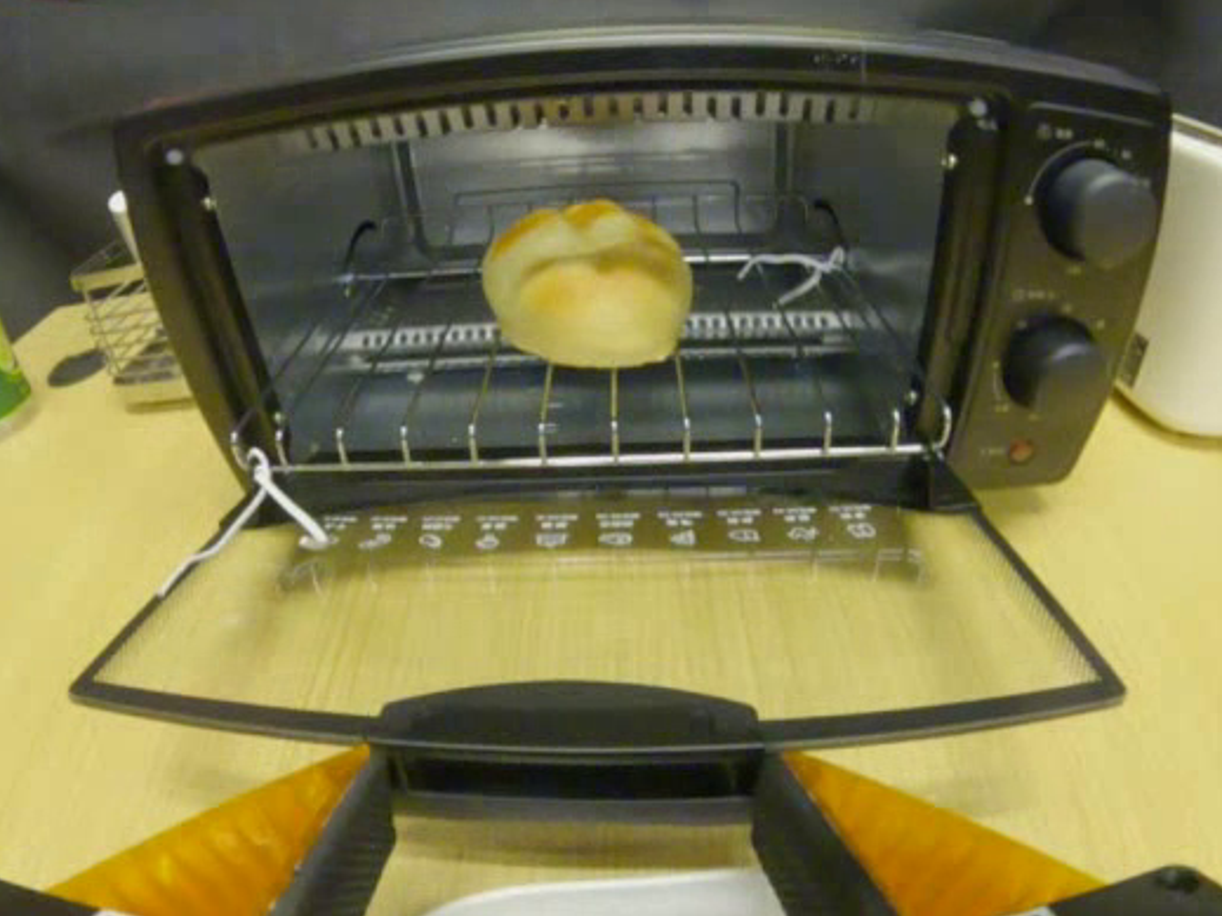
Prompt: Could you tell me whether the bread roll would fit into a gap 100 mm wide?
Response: Yes.

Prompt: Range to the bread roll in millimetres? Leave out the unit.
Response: 217

